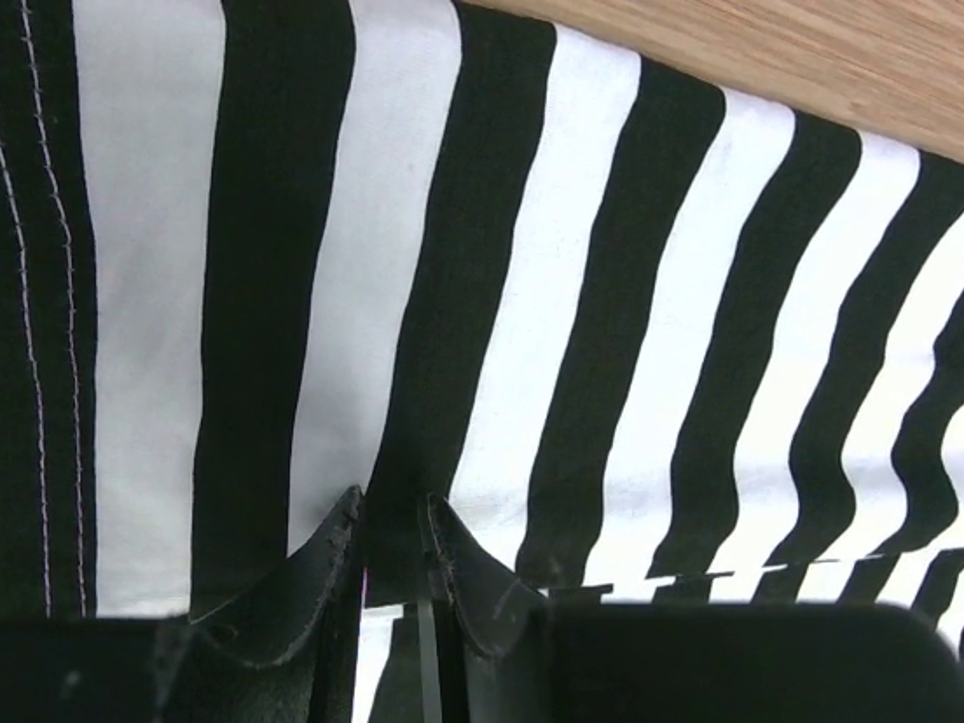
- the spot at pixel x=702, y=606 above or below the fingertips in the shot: below
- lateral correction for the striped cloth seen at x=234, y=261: left
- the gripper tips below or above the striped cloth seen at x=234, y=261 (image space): below
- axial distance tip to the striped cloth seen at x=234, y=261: 1.7 centimetres
